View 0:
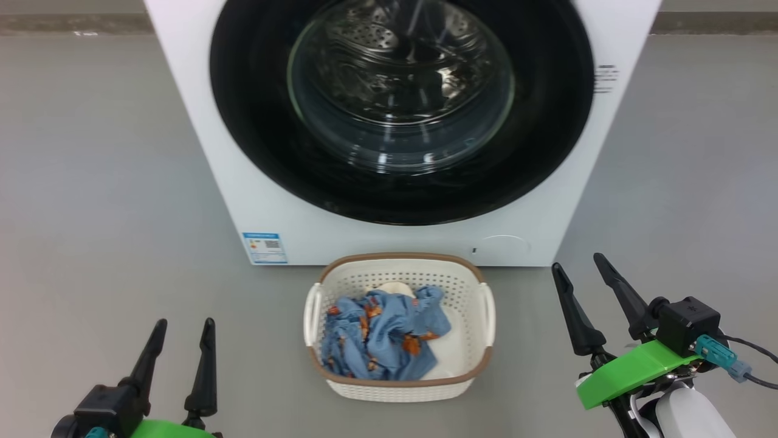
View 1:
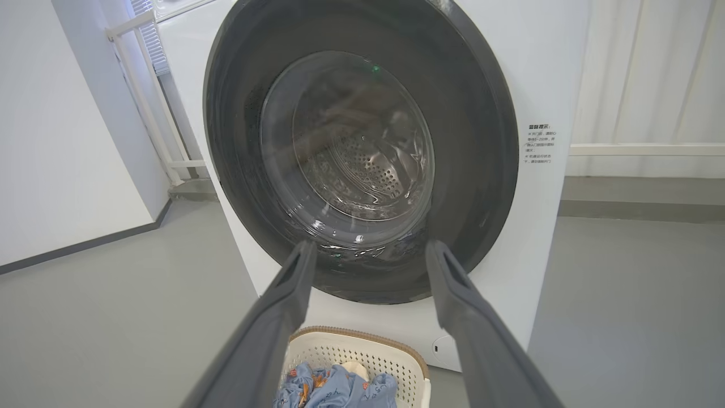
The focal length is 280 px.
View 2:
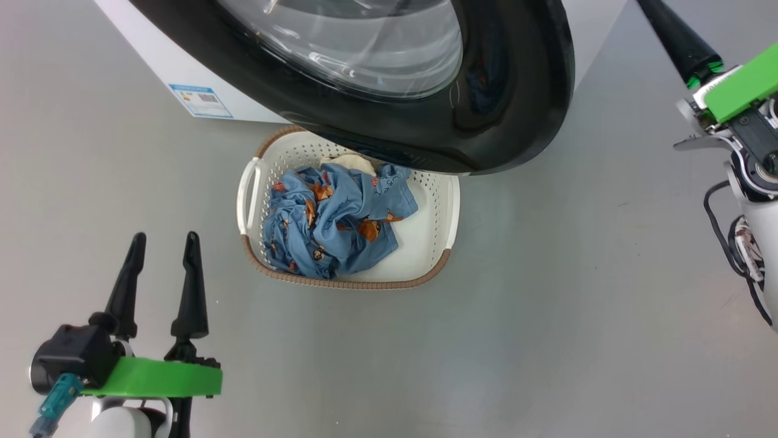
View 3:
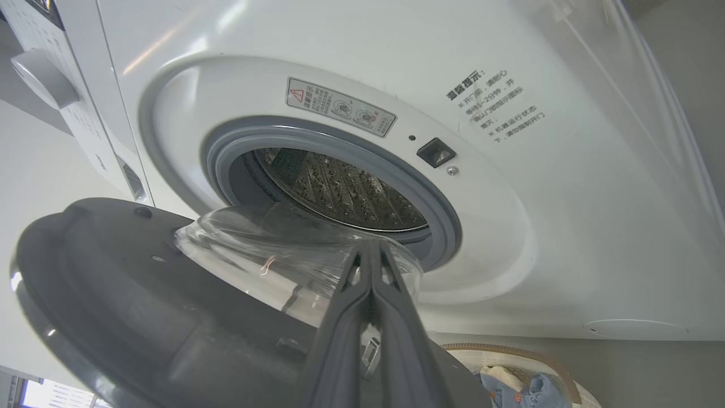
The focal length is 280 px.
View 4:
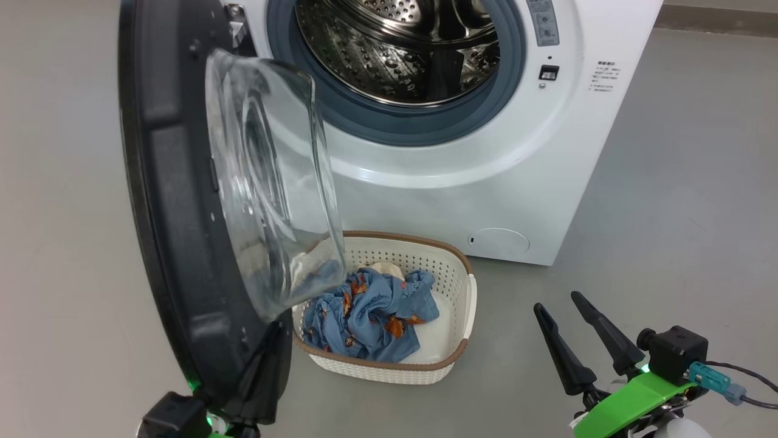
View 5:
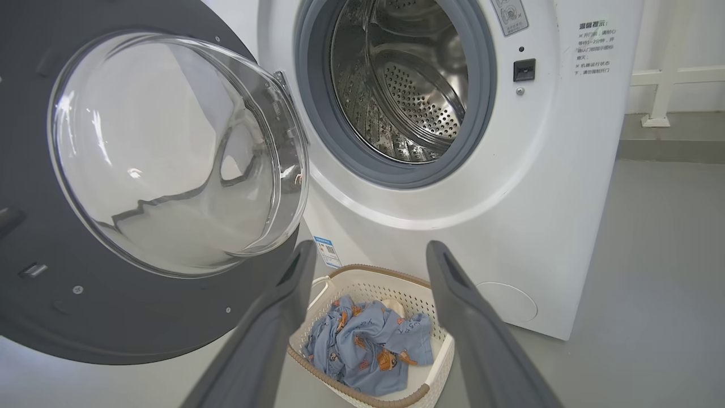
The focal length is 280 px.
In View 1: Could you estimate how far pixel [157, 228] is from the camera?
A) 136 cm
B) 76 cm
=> A
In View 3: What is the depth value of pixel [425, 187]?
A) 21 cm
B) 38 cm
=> A
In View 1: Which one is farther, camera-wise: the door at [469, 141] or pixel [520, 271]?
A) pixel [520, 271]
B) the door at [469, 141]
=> A
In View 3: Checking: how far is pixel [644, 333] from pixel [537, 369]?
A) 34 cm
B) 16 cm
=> B
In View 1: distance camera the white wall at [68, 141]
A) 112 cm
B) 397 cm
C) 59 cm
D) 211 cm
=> A
